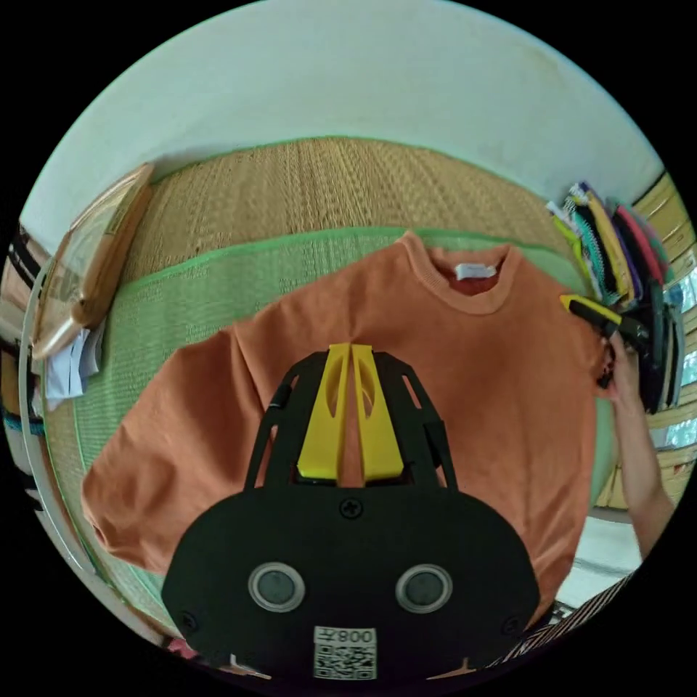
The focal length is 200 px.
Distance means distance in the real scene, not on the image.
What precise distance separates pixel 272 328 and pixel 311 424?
11.5cm

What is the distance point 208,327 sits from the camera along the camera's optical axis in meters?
0.181

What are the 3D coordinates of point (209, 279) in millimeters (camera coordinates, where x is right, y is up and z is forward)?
(-158, 84, 189)

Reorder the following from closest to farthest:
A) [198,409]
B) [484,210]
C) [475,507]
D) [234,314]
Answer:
[475,507], [198,409], [234,314], [484,210]

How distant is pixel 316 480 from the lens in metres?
0.061

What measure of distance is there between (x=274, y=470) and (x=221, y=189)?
1.217 ft

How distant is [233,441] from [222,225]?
10.06 inches

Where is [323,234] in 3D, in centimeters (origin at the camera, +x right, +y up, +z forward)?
(-3.1, 14.1, 21.5)

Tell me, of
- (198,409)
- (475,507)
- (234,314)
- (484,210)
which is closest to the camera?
(475,507)

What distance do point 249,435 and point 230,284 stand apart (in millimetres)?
155

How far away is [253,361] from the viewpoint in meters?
0.157

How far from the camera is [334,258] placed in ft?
0.692

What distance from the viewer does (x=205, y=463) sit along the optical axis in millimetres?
130

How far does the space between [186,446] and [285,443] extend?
0.134 metres

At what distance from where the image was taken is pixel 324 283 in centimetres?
18.1

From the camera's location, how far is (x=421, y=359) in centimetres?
19.2

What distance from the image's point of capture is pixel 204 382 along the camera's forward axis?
142 millimetres

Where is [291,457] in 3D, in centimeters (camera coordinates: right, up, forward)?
(-2.1, -3.6, 6.5)

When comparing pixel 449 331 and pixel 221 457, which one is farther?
pixel 449 331

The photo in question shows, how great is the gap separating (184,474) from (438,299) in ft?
1.015

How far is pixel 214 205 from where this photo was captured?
0.682 ft

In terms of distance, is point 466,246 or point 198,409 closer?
point 198,409

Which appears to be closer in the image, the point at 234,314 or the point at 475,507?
the point at 475,507
